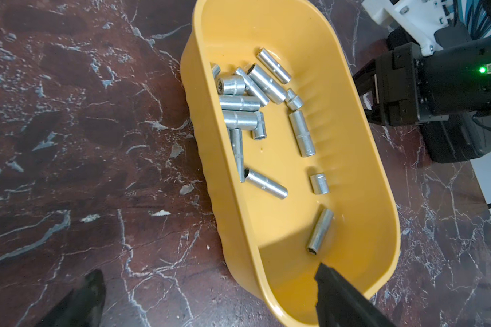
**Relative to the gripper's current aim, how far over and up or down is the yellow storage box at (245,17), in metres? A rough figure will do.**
Right: 0.03m and up: 0.08m.

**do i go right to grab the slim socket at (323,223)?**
Yes.

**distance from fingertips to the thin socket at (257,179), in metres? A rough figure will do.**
0.14m.

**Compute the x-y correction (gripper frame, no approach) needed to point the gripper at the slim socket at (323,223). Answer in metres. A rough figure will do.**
Right: 0.11m and down: 0.10m.

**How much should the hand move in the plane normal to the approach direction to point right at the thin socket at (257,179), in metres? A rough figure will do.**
Right: 0.04m and down: 0.04m.

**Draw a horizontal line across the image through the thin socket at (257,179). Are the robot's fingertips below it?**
Yes.

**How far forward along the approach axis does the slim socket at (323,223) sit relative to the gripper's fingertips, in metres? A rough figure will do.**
0.13m.

